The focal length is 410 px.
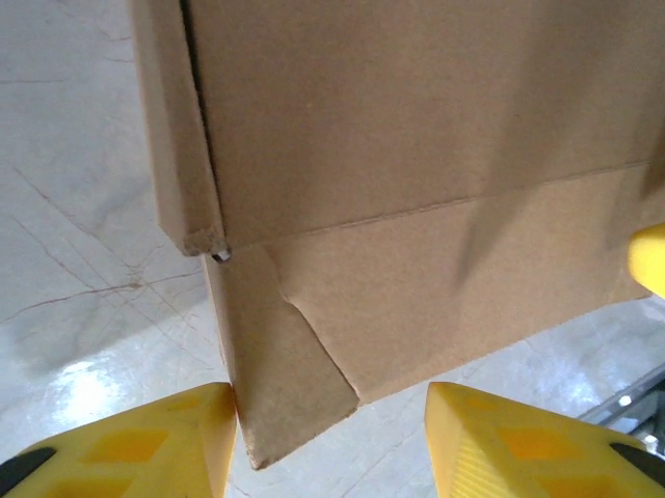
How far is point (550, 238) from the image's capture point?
10.6cm

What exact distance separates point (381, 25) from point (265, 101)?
0.96 inches

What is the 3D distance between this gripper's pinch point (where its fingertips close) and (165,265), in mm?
57

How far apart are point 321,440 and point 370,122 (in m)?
0.125

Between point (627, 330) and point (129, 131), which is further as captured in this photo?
point (627, 330)

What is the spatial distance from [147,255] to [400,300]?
2.65 inches

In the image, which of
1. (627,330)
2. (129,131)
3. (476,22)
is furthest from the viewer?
(627,330)

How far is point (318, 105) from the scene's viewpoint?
0.215 ft

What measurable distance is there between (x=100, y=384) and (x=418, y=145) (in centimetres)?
10.2

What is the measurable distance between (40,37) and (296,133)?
6.6 centimetres

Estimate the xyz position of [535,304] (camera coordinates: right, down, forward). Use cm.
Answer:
(5.9, 1.5, 11.4)

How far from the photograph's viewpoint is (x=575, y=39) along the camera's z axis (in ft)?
0.296

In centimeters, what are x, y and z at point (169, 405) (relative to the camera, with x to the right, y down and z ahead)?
(-3.0, 3.0, 7.8)

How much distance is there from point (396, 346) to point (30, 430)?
9.6 cm

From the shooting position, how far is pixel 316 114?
2.59 inches

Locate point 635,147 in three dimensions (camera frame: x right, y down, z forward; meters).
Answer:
(0.086, -0.029, 0.113)

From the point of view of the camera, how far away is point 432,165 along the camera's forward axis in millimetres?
80

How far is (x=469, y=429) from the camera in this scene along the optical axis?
68 millimetres

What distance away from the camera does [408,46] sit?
0.071 m

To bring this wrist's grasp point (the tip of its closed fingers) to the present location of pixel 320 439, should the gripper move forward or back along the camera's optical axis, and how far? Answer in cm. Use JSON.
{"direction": "forward", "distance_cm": 6.0}

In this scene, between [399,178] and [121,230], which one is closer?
[399,178]

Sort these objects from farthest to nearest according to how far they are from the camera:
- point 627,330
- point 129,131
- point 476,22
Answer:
1. point 627,330
2. point 129,131
3. point 476,22

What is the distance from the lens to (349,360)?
86 millimetres

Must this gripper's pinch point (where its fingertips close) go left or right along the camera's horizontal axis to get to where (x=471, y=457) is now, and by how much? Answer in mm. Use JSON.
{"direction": "right", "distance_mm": 23}

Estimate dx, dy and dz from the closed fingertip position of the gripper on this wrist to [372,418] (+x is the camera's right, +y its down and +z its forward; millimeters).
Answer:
(18, 33, 71)

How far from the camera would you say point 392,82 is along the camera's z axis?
7.1 centimetres
